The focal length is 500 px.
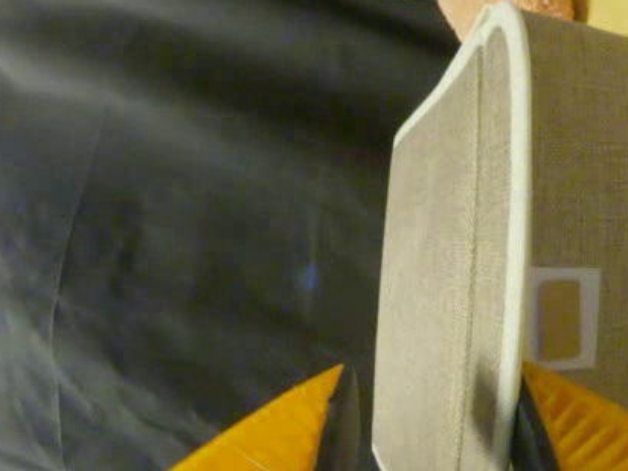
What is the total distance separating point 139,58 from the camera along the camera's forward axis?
800 millimetres

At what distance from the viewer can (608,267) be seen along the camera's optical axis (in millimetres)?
137

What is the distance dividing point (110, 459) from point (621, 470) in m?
0.835

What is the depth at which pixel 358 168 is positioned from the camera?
0.729 meters

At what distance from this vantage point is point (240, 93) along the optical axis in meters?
0.770

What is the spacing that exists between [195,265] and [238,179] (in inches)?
6.42

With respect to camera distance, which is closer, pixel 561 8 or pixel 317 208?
pixel 561 8

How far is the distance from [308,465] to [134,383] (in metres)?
0.720

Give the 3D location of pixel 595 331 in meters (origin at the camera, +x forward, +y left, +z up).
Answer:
(0.136, -0.085, -0.037)

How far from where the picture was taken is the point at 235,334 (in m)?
0.726

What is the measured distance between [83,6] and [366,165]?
2.234 feet

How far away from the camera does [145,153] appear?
0.776 m

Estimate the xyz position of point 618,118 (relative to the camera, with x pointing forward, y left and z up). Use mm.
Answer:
(138, -99, 43)

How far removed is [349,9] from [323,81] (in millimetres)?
163

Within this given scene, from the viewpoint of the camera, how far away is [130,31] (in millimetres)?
810

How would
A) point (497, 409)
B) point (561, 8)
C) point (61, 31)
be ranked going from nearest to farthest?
point (497, 409) < point (561, 8) < point (61, 31)

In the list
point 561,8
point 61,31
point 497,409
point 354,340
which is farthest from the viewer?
point 61,31

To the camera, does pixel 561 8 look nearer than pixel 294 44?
Yes

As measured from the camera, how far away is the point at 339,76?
2.501 feet

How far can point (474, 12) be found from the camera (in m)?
0.425

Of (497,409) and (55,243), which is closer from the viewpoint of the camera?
(497,409)

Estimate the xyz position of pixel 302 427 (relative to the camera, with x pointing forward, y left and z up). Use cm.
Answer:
(11.5, 0.5, -5.4)

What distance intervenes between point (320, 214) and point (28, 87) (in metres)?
0.642
